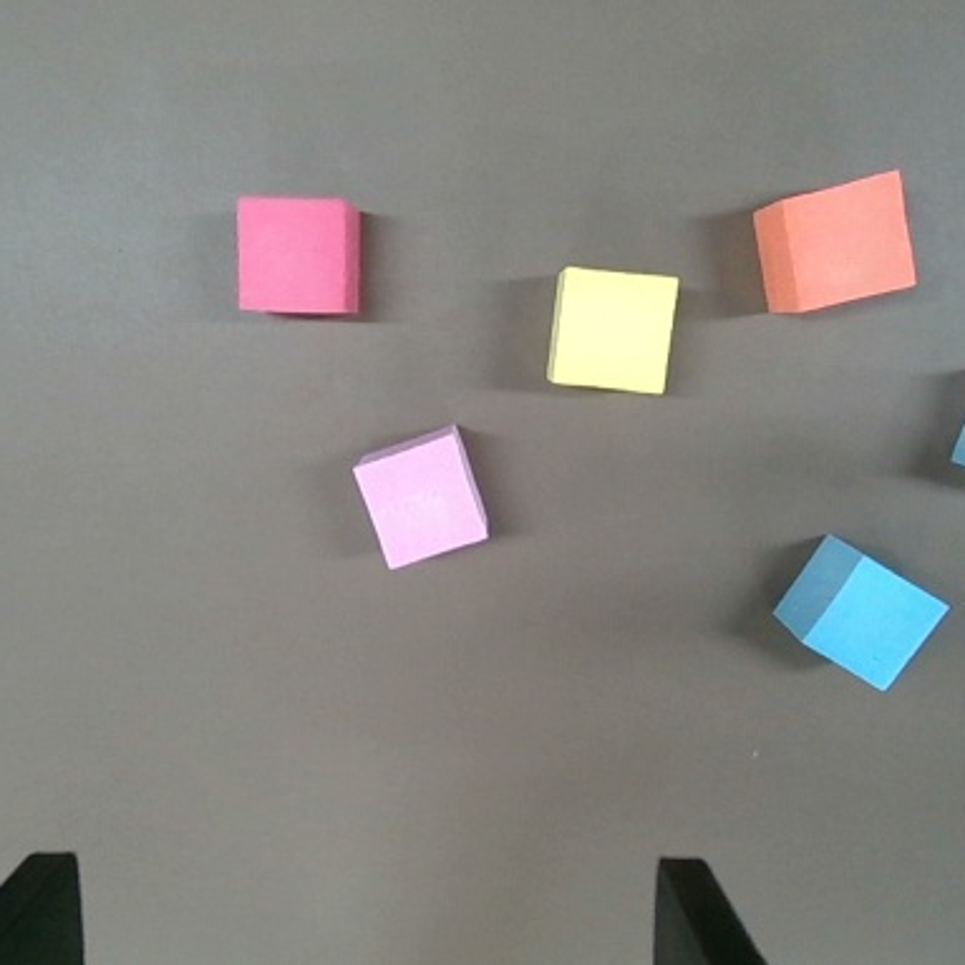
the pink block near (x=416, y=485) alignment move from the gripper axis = right by 0.1 in, then up by 2.4 in
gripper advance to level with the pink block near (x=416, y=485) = 15.6 in
